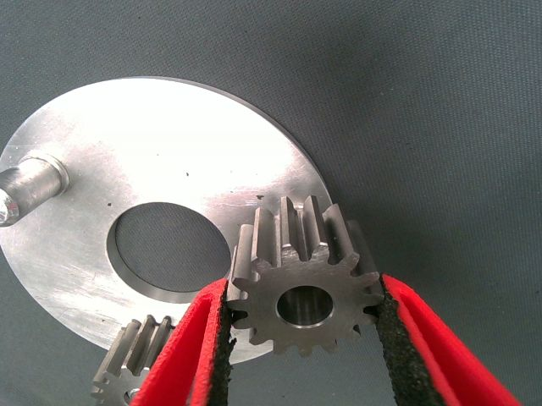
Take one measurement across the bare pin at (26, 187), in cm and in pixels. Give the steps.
Physical size ≈ 1.5 cm
Opposite edges: (12, 166), (38, 205)
Size in pixels = sqrt((38 - 12)^2 + (205 - 166)^2) = 47 px
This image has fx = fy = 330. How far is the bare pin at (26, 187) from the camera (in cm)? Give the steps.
Depth = focal length * physical size / size in pixels = 330 * 1.5 / 47 = 10.5 cm
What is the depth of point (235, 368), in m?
0.172
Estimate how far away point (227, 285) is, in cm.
8.9
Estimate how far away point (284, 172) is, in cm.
11.4
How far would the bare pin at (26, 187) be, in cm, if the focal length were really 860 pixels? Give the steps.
Depth = focal length * physical size / size in pixels = 860 * 1.5 / 47 = 27.4 cm
